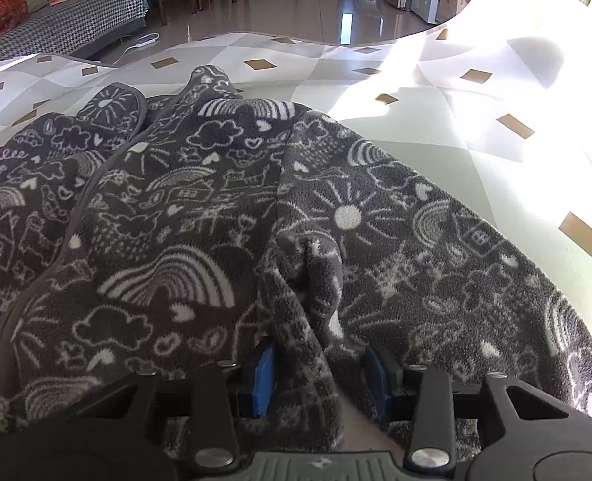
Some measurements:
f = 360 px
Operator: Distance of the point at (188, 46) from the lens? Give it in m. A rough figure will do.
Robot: Approximately 0.65 m.
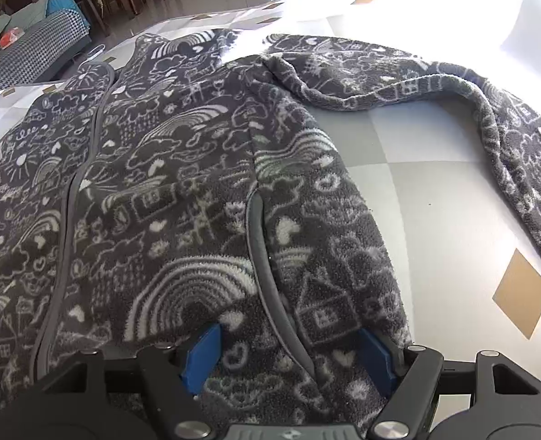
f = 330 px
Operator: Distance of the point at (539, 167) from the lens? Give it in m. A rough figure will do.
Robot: Approximately 0.19 m.
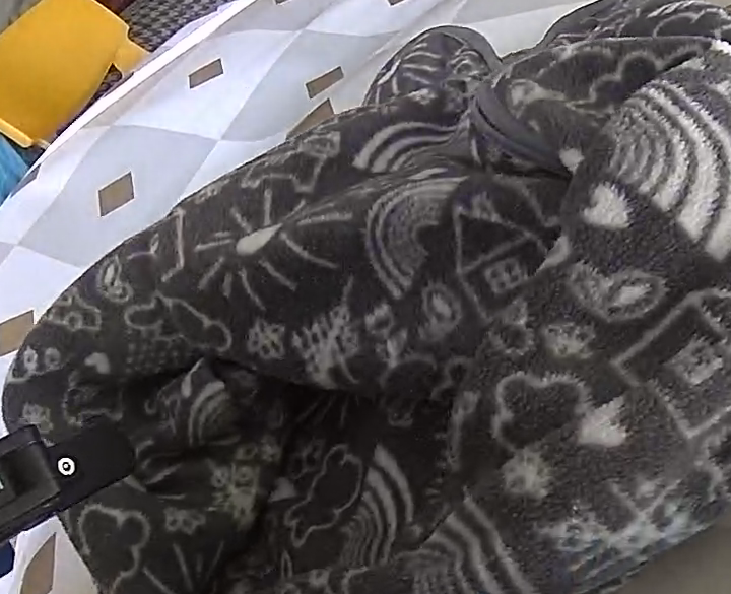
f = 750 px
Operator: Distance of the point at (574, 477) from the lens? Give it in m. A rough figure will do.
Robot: Approximately 0.15 m.
